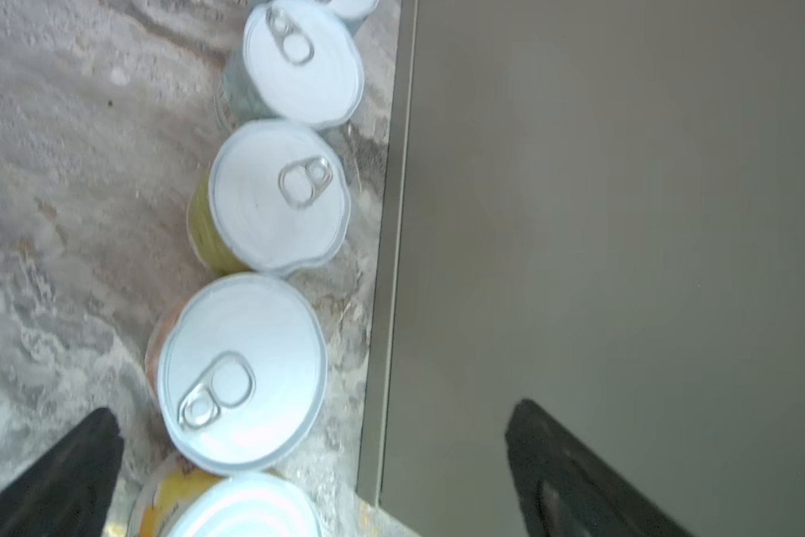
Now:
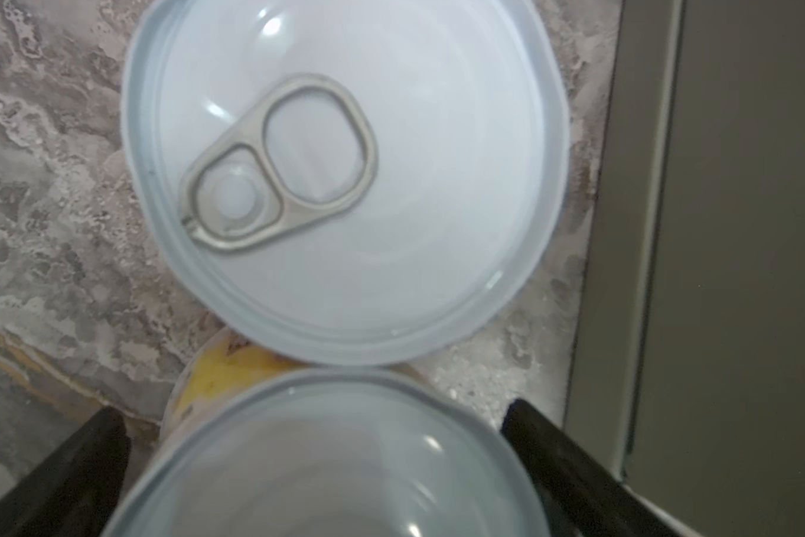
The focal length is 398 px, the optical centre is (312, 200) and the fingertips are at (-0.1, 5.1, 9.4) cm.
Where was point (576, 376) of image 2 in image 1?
[362, 452]
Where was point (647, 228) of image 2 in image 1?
[386, 373]
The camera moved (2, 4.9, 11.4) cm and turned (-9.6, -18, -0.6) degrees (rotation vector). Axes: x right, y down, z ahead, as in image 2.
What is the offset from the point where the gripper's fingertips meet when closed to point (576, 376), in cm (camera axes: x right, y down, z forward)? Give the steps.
Same point in image 1: (362, 452)
Lens distortion: small
Without the rotation = (362, 452) rotated by (9.6, 18, 0.6) degrees = (486, 385)
Shift in x = 486 - 576 = -90 px
Pixels from centre = 486 - 312 = 174 px
Depth = (focal length * move right - pixels from centre * move ahead) / shift = (398 * 2 - 174 * 11.4) / (-90) = (796 - 1983.6) / (-90) = -1187.6 / (-90) = 13.2 cm
Right of the camera ~ 8.8 cm
Down from the camera ~ 5.4 cm
Offset = (right, down, depth) - fingertips = (8.8, 5.4, 13.2) - (-0.1, 5.1, 9.4) = (8.9, 0.3, 3.8) cm
Between the fingers? no
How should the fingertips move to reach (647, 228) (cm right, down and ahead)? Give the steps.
Same point in image 1: (386, 373)
Lens distortion: small
Without the rotation = (386, 373) rotated by (9.6, 18, 0.6) degrees = (518, 314)
Shift in x = 518 - 647 = -129 px
Pixels from centre = 518 - 312 = 206 px
Depth = (focal length * move right - pixels from centre * move ahead) / shift = (398 * 2 - 206 * 11.4) / (-129) = (796 - 2348.4) / (-129) = -1552.4 / (-129) = 12.0 cm
Right of the camera = (x - centre x) * depth / focal length = (647 - 312) * 12.0 / 398 = 10.1 cm
Down from the camera = (y - centre y) * depth / focal length = (228 - 200) * 12.0 / 398 = 0.8 cm
Offset = (right, down, depth) - fingertips = (10.1, 0.8, 12.0) - (-0.1, 5.1, 9.4) = (10.2, -4.3, 2.6) cm
Between the fingers? no
